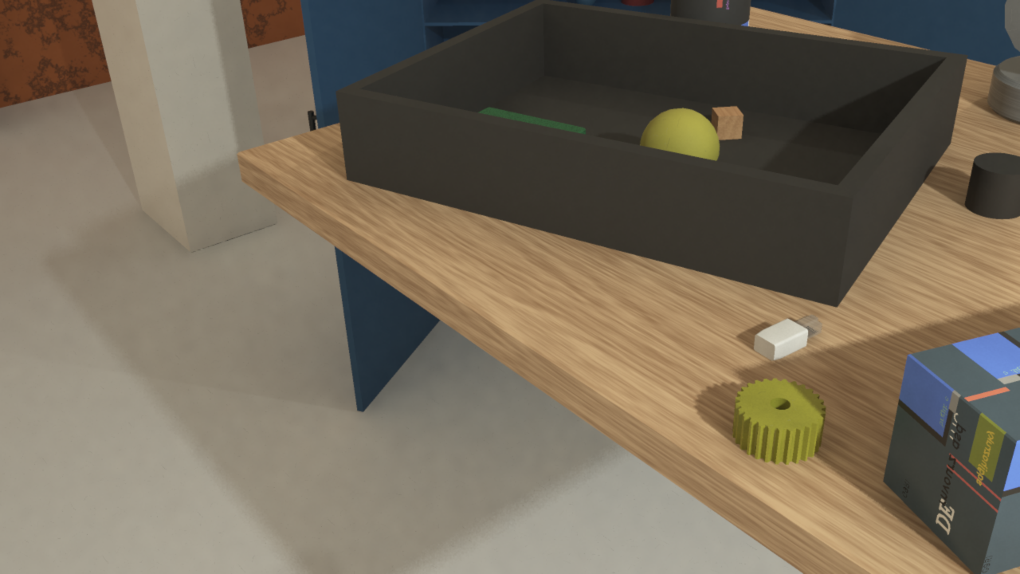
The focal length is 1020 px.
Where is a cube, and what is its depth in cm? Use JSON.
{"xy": [727, 122], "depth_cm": 85.8}
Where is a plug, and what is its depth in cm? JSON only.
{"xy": [786, 336], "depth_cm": 58.6}
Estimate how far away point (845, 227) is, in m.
0.608
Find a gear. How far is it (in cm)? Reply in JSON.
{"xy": [778, 421], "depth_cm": 50.6}
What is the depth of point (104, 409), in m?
2.083
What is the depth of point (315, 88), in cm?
170.3
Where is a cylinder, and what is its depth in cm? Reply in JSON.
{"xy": [994, 186], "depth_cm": 71.9}
